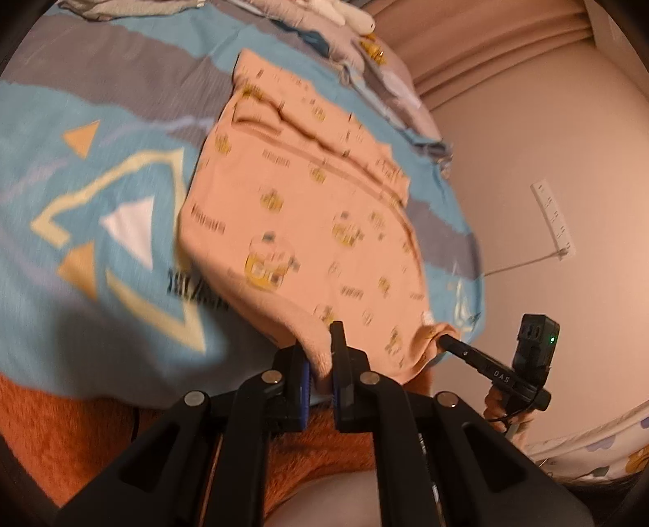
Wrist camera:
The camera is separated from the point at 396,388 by 7 centimeters.
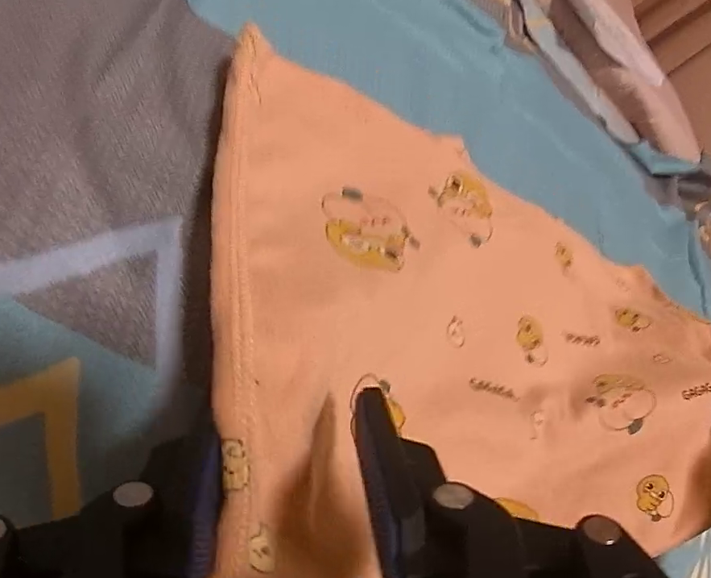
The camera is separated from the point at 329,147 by 20 centimeters.
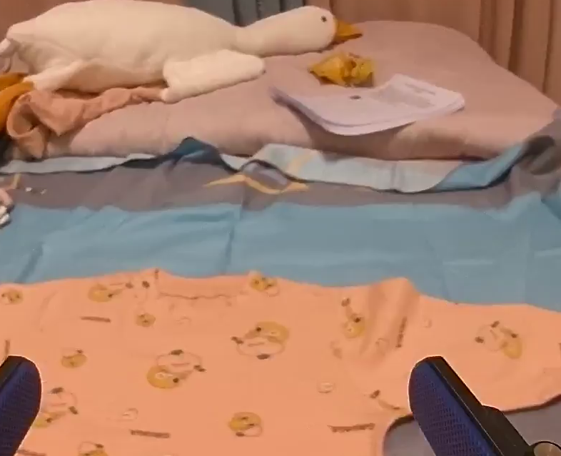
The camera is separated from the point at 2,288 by 43 centimeters.
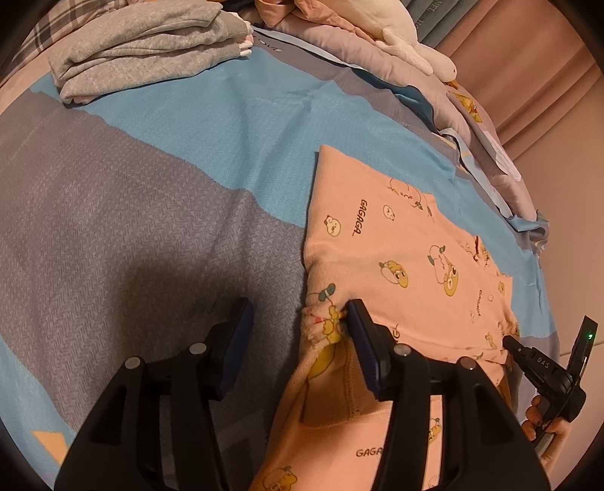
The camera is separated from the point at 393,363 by 7 centimeters.
